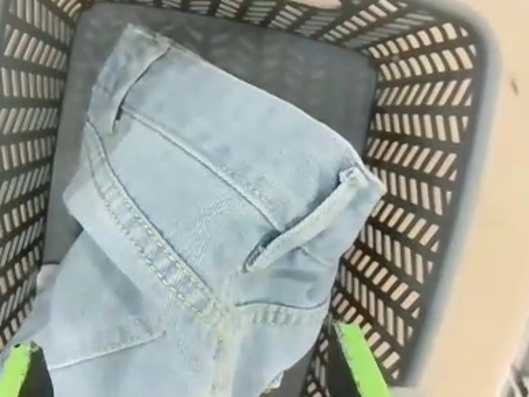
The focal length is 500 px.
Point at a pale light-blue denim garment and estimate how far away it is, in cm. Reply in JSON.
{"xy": [218, 201], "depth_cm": 18.2}
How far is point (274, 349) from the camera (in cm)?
22.1
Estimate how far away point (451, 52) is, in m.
0.22
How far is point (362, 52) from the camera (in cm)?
30.2
